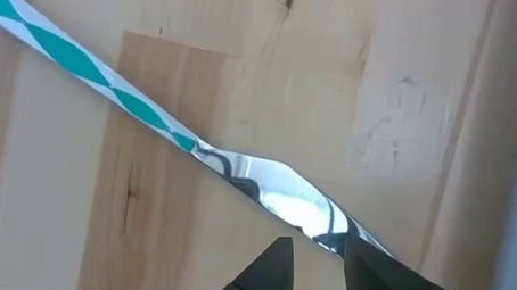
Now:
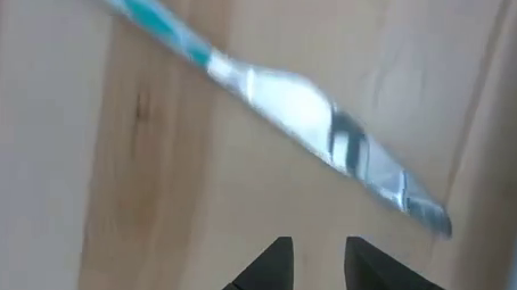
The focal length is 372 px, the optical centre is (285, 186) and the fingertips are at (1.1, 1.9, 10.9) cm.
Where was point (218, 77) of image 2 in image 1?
[202, 161]
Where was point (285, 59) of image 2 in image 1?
[264, 145]
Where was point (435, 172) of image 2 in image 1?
[409, 243]
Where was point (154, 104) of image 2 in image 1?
[144, 183]
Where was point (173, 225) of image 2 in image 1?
out of view
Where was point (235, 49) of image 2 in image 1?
[218, 137]
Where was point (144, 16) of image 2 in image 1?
[136, 107]
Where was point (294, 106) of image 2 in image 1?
[272, 185]
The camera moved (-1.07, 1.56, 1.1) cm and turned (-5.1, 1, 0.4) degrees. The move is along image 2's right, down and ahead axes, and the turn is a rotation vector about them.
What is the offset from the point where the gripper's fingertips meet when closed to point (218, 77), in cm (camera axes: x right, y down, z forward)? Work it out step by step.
In image 1: (202, 161)
Lens distortion: small
With the camera's turn undone = (202, 161) rotated by (5.1, -1, -0.4) degrees = (194, 128)
Shift in y = 128 − 77 = 51 px
Pixels from centre = 128 − 186 = -58 px
Depth = (focal length × move down − pixels from centre × move ahead) ÷ shift = (372 × 1.56 − (-58) × 1.1) ÷ 51 = (580.32 − (-63.8)) ÷ 51 = 644.12 ÷ 51 = 12.6 cm
Right of the camera = (x − centre x) × depth ÷ focal length = (218 − 285) × 12.6 ÷ 372 = -2.3 cm
Down from the camera = (y − centre y) × depth ÷ focal length = (77 − 186) × 12.6 ÷ 372 = -3.7 cm
Offset = (right, down, depth) − fingertips = (-2.3, -3.7, 12.6) − (1.1, 1.9, 10.9) = (-3.4, -5.6, 1.7) cm
Between the fingers? no
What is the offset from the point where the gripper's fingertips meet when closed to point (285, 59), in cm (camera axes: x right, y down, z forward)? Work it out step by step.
In image 1: (264, 145)
Lens distortion: small
With the camera's turn undone = (264, 145) rotated by (5.1, -1, -0.4) degrees = (257, 111)
Shift in y = 111 − 59 = 52 px
Pixels from centre = 111 − 186 = -75 px
Depth = (focal length × move down − pixels from centre × move ahead) ÷ shift = (372 × 1.56 − (-75) × 1.1) ÷ 52 = (580.32 − (-82.5)) ÷ 52 = 662.82 ÷ 52 = 12.7 cm
Right of the camera = (x − centre x) × depth ÷ focal length = (285 − 285) × 12.7 ÷ 372 = 0.0 cm
Down from the camera = (y − centre y) × depth ÷ focal length = (59 − 186) × 12.7 ÷ 372 = -4.3 cm
Offset = (right, down, depth) − fingertips = (0.0, -4.3, 12.7) − (1.1, 1.9, 10.9) = (-1.1, -6.2, 1.8) cm
Between the fingers? no
